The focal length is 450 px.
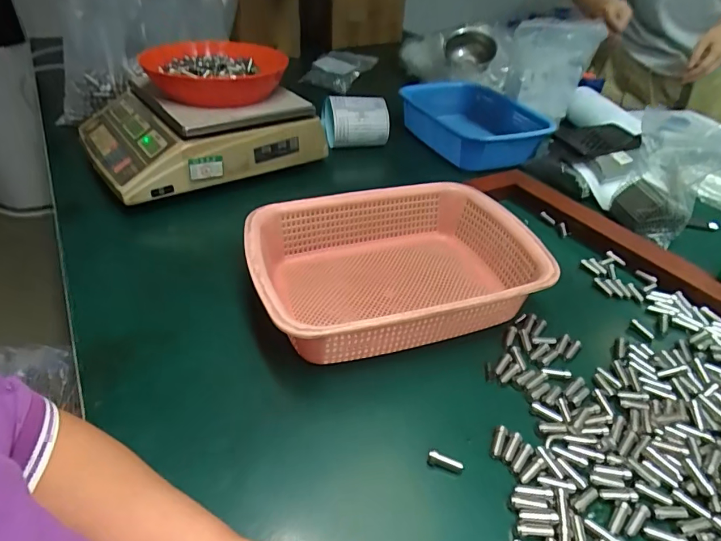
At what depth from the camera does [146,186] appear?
1.919 ft

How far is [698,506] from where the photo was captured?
33.8 cm

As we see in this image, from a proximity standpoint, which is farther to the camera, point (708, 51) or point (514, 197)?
point (708, 51)

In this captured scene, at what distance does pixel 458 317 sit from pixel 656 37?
108.5cm

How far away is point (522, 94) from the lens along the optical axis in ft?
2.956

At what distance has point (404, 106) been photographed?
961 mm

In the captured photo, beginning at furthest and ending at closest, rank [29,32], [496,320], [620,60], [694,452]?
[29,32]
[620,60]
[496,320]
[694,452]

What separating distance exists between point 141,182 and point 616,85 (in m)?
1.179

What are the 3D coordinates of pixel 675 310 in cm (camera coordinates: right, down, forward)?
(36.5, 4.6, 51.9)

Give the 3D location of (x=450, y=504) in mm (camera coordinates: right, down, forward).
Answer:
(67, 176, 336)

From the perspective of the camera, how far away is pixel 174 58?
728 mm

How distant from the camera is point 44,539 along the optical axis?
206 millimetres

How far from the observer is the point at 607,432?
1.260ft

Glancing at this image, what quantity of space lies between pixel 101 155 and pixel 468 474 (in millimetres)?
623

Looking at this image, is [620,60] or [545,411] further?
[620,60]

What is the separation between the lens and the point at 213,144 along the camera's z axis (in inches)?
24.58

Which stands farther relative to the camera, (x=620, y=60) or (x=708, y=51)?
(x=620, y=60)

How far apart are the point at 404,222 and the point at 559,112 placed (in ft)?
2.047

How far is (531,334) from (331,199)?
274mm

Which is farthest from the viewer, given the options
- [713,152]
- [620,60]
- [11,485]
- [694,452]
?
[620,60]

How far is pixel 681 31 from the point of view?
1.053m

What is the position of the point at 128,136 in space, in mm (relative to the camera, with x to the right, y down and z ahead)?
(-343, -198, 664)

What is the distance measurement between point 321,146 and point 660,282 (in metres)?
0.516
